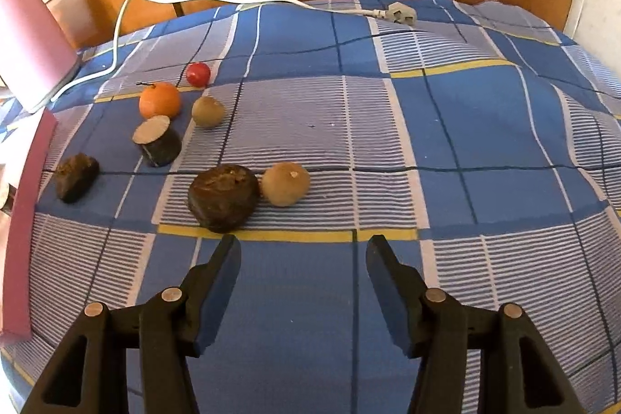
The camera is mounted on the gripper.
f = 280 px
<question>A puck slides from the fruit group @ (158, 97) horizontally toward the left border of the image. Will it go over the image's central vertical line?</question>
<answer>no</answer>
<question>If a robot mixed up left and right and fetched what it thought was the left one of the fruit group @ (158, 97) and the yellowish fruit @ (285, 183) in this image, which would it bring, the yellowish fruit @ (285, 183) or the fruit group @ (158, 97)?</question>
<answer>the yellowish fruit</answer>
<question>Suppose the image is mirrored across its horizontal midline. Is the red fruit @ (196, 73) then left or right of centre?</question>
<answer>left</answer>
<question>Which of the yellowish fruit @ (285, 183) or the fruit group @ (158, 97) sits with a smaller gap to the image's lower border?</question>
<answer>the yellowish fruit</answer>
